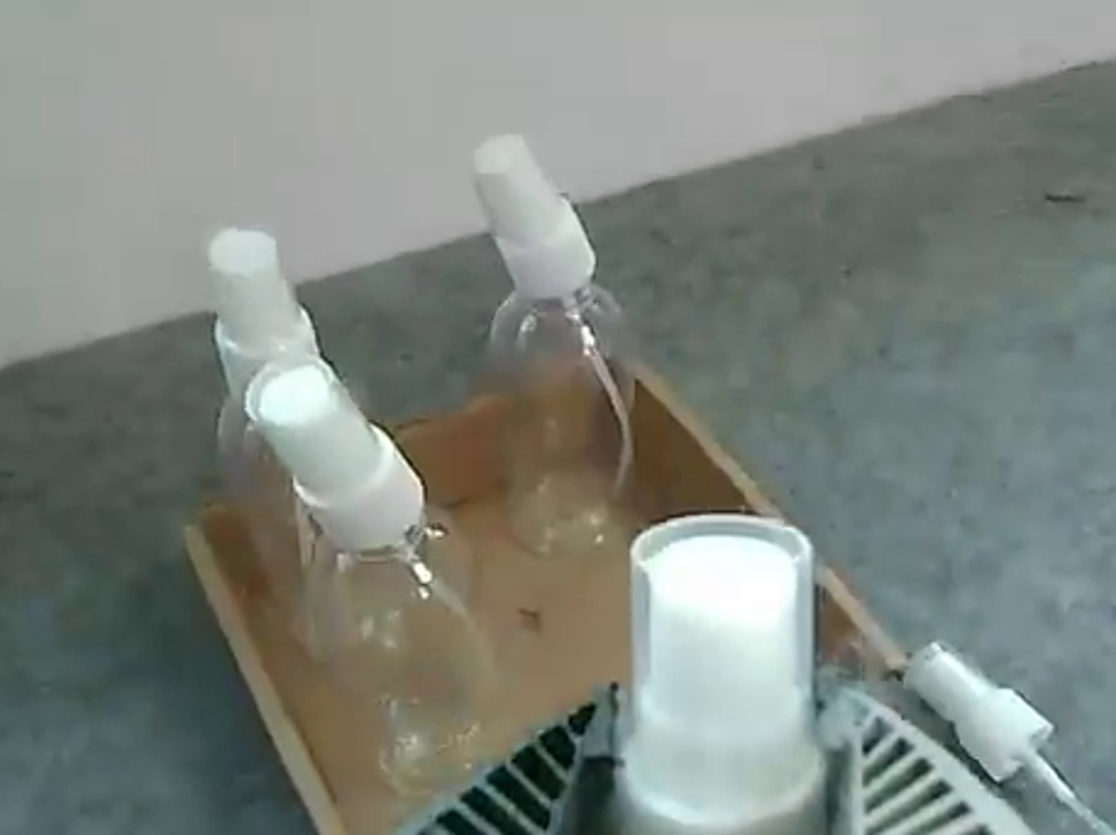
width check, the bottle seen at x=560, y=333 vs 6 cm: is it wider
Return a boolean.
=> false
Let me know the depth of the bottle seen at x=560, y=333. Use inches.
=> 12.0 in
